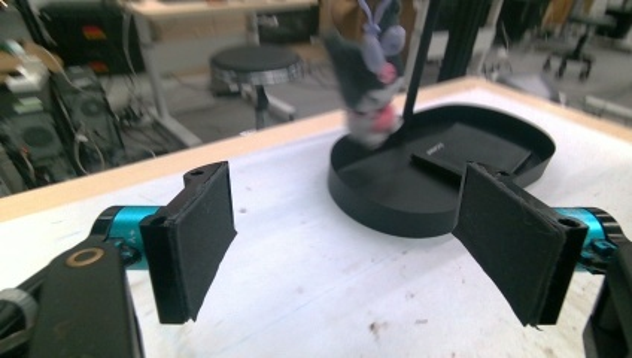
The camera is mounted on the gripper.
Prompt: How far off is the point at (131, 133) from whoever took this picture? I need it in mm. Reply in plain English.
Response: The distance from the camera to the point at (131, 133) is 1628 mm.

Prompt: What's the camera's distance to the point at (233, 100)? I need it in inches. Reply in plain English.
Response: The point at (233, 100) lies at roughly 79.9 in from the camera.

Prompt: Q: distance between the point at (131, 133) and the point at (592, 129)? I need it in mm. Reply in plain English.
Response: The distance from the point at (131, 133) to the point at (592, 129) is 1774 mm.

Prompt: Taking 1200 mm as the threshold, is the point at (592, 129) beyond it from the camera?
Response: No.

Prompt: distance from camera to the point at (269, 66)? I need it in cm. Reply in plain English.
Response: The z-distance from the camera to the point at (269, 66) is 103.1 cm.

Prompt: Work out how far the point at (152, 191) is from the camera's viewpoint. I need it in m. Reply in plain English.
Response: The z-distance from the camera to the point at (152, 191) is 0.320 m.

